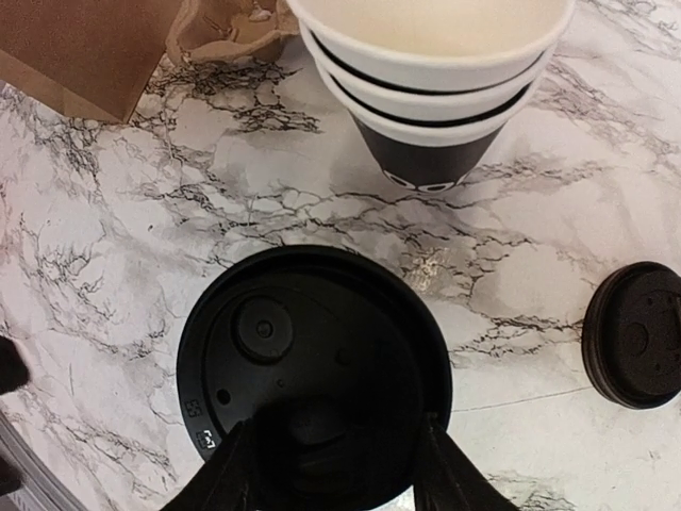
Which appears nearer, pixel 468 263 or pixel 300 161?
pixel 468 263

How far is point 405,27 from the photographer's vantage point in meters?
0.079

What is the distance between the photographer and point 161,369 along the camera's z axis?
0.771 feet

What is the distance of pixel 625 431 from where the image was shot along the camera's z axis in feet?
0.537

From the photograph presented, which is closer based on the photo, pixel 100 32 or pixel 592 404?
pixel 592 404

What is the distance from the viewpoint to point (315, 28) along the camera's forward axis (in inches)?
3.30

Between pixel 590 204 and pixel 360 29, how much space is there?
193 mm

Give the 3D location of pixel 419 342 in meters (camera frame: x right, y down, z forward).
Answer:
(0.024, 0.024, 0.095)

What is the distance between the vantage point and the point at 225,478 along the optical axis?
0.215 ft

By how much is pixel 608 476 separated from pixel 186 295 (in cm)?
31.3

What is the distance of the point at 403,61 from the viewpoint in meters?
0.077

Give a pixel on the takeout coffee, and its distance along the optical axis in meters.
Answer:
(309, 350), 0.096 meters

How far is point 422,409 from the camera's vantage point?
88 mm

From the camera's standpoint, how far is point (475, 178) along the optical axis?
0.210 m

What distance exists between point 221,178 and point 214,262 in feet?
0.194

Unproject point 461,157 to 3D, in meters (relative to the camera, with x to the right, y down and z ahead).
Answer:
(0.053, -0.039, 0.141)

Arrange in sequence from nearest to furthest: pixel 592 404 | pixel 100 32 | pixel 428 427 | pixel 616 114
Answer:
1. pixel 428 427
2. pixel 592 404
3. pixel 616 114
4. pixel 100 32

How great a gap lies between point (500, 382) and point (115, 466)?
0.983 ft
